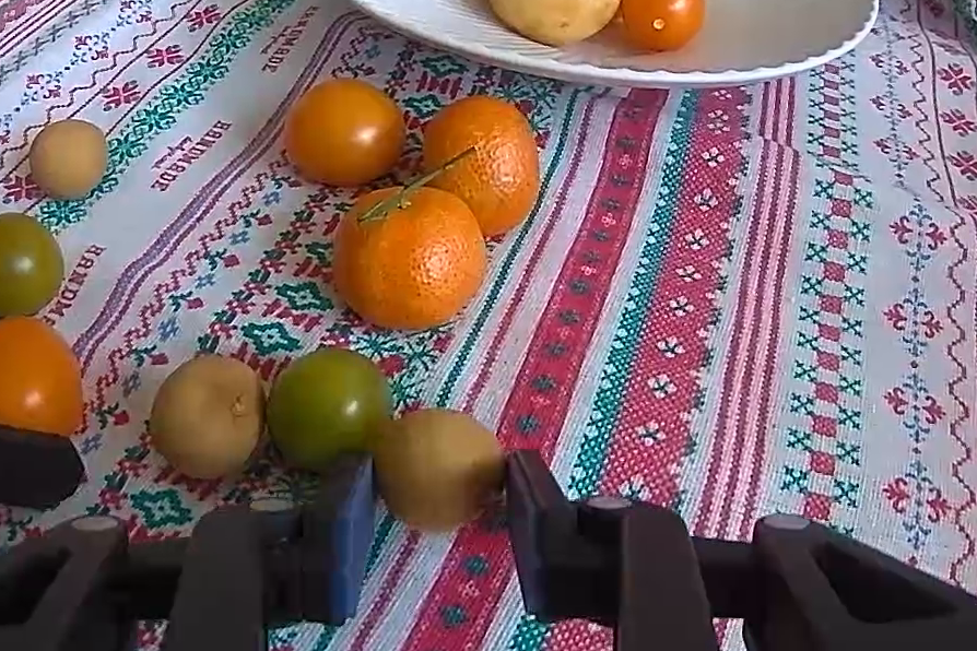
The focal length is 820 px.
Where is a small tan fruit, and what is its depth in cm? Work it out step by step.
Location: (437, 466)
Edge pixels: (438, 409), (438, 533)
Size in pixels = 533 - 409 = 124 px
Physical size: about 2.2 cm
Depth = focal length * physical size / size in pixels = 820 * 2.2 / 124 = 14.5 cm
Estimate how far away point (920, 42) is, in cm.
30.3
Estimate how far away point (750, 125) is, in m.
0.265
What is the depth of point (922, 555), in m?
0.151
